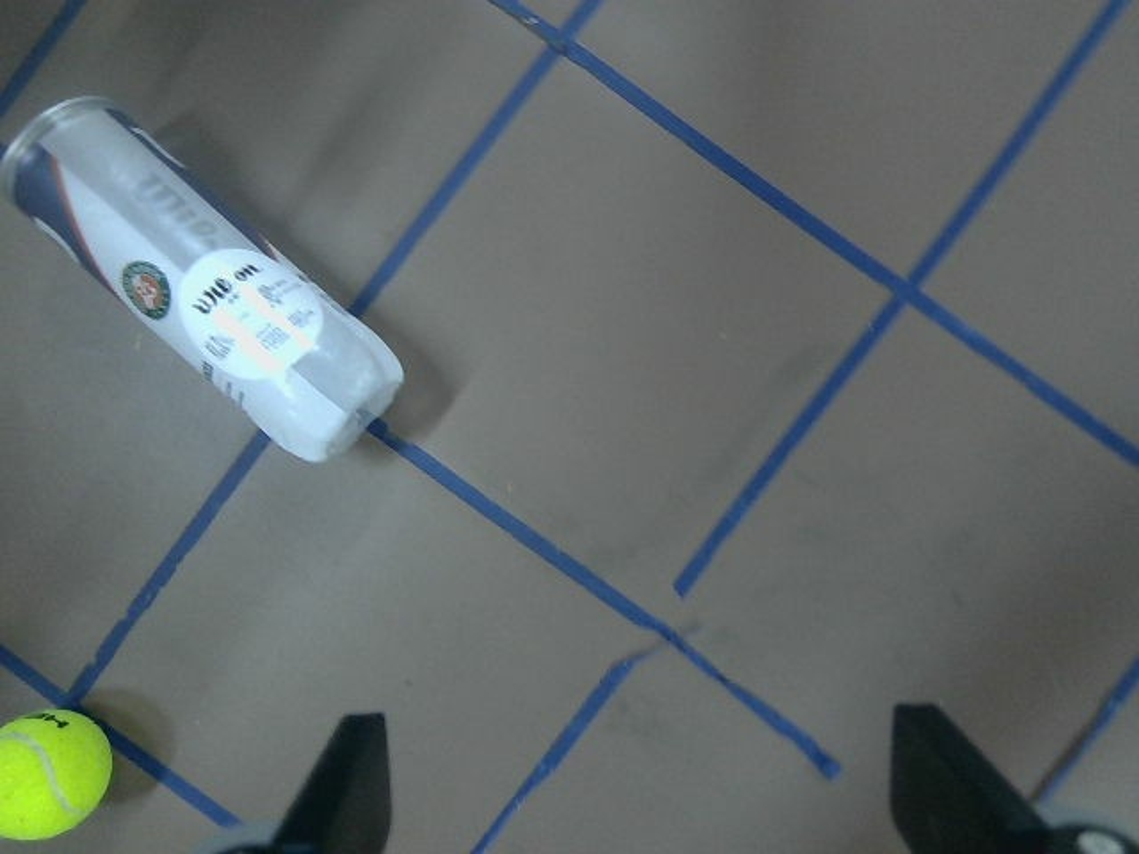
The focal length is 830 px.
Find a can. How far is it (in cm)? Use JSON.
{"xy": [205, 303], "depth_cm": 39.5}
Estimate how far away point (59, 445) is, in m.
0.473
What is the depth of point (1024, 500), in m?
0.463
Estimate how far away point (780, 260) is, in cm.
46.3
